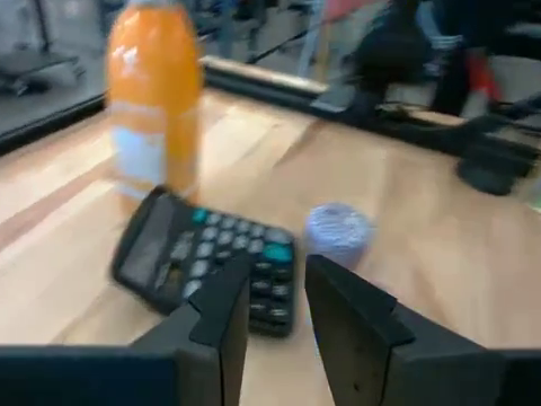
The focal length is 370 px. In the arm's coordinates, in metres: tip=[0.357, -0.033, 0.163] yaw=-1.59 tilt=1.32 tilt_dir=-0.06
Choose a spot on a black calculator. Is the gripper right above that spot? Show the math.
Black calculator: pixel (210, 254)
Spot straight below the gripper: below the image
Error right in the image: about -0.019 m
Error up in the image: about 0.154 m
Image right, in the arm's axes = (cos(yaw), sin(yaw)) = (cos(-1.59), sin(-1.59)) = (-0.019, -1.000)
Image up, in the arm's axes = (-sin(yaw), cos(yaw)) = (1.000, -0.019)
Move = error right * image right + error up * image up = -0.019 * (-0.019, -1.000) + 0.154 * (1.000, -0.019) = (0.154, 0.016) m
New position = tip + move = (0.357, -0.033) + (0.154, 0.016) = (0.511, -0.017) m
Distance to move = sqrt(0.154^2 + 0.016^2) = 0.155 m
Lined up (within 0.02 m)? 0.155 >= 0.02, so no
